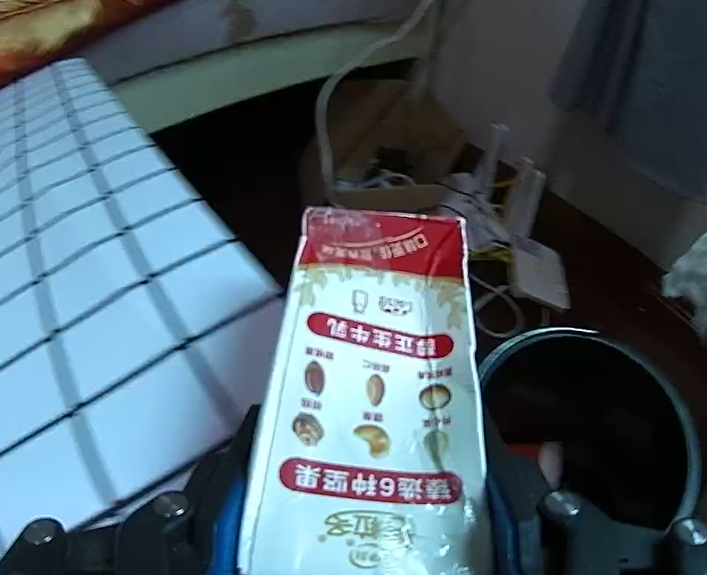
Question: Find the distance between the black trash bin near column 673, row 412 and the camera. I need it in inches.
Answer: Approximately 13.8 inches

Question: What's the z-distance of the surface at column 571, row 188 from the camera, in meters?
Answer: Approximately 0.828 meters

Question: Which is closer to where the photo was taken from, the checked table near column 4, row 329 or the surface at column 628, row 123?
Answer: The checked table near column 4, row 329

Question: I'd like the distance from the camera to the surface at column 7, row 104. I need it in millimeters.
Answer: Approximately 339 millimeters

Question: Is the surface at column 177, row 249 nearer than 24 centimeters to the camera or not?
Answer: Yes

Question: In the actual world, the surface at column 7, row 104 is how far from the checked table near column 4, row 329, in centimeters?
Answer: Approximately 34.5 centimeters

